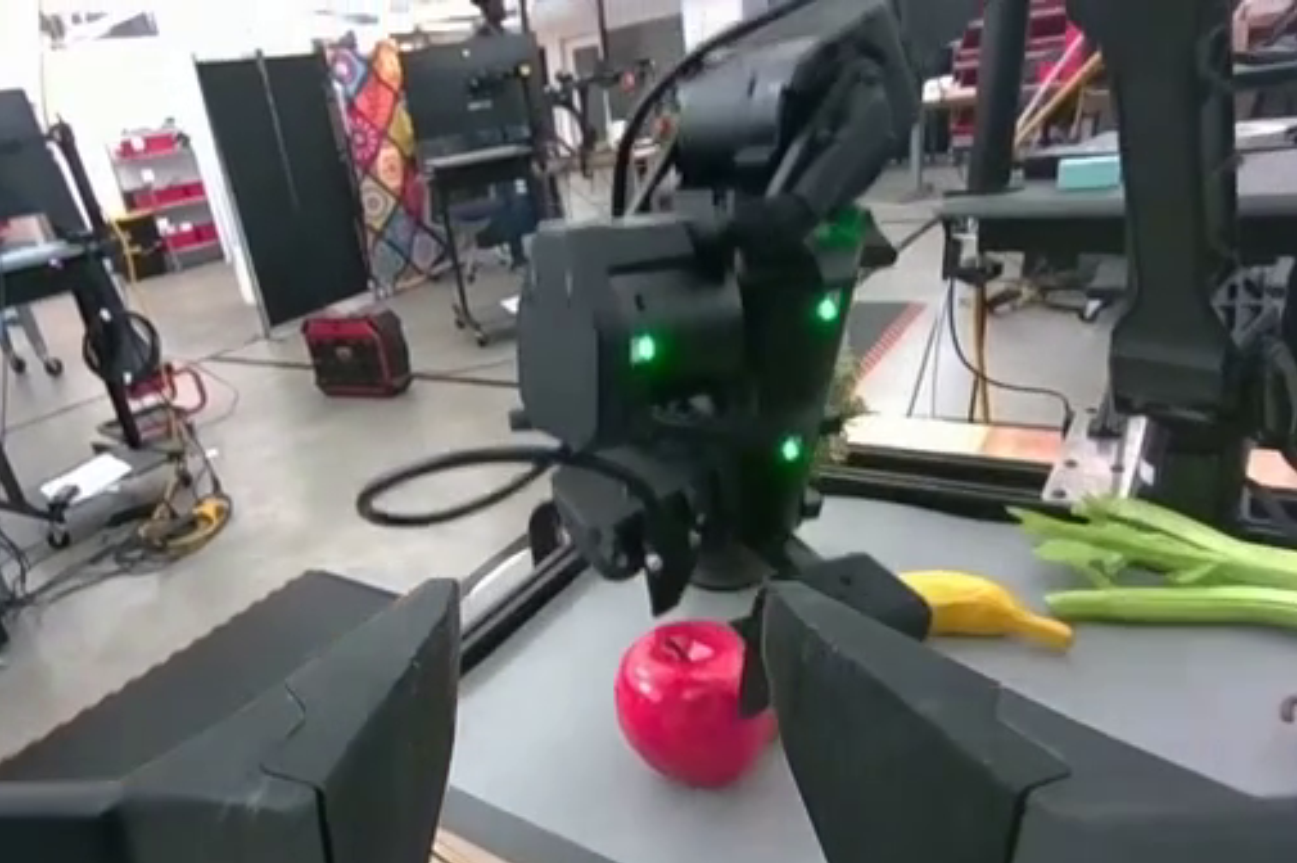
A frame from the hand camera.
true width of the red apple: 0.061 meters
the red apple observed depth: 0.401 meters
